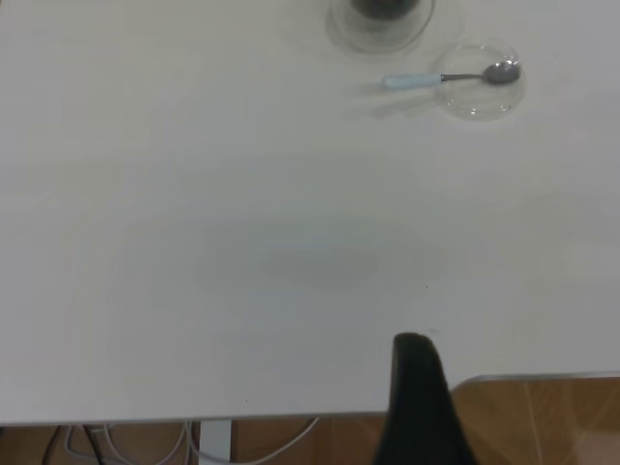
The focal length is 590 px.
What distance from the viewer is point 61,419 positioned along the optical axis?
448 mm

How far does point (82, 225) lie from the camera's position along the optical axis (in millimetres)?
515

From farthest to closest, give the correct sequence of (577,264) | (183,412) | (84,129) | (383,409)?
(84,129) → (577,264) → (183,412) → (383,409)

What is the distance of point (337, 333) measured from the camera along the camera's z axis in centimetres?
47.5

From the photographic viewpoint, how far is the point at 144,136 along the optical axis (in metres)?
0.553

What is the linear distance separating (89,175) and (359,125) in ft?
0.821

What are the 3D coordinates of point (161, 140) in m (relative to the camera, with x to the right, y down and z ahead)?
(-0.144, -0.091, 0.551)

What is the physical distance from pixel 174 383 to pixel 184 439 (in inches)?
39.33

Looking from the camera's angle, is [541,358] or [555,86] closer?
[541,358]

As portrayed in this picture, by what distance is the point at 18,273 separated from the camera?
496mm

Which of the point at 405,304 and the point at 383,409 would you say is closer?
the point at 383,409

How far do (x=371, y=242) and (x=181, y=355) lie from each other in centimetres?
18.1

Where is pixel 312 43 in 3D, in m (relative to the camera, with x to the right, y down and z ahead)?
(-0.004, -0.199, 0.601)

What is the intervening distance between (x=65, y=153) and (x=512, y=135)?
411 millimetres

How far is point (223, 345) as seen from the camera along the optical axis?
1.546 ft

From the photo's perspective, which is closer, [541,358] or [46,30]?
[541,358]

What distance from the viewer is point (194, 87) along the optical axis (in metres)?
0.577

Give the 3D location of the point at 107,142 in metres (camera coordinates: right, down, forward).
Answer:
(-0.193, -0.089, 0.550)

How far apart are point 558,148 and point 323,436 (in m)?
0.958

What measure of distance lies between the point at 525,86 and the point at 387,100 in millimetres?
133

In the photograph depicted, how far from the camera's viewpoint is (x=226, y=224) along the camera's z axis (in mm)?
515

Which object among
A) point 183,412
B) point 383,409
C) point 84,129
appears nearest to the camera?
point 383,409

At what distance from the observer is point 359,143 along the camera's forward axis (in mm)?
550
